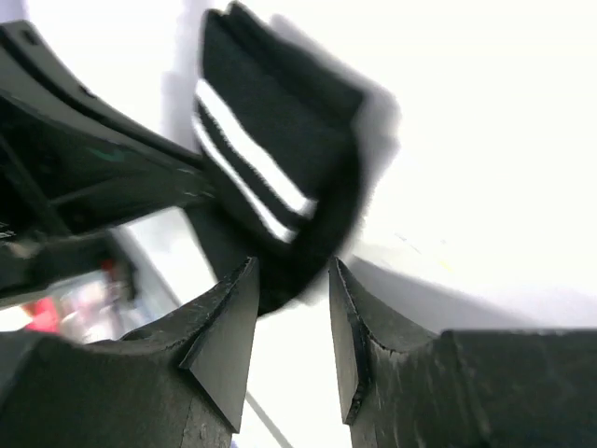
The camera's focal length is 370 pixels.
- deeper of the spot at pixel (4, 117) and the spot at pixel (582, 305): the spot at pixel (4, 117)
- deeper of the spot at pixel (465, 226) and the spot at pixel (162, 193): the spot at pixel (162, 193)
- deeper of the spot at pixel (283, 161) and the spot at pixel (447, 91): the spot at pixel (283, 161)
- viewer distance to the spot at pixel (316, 174): 127 millimeters
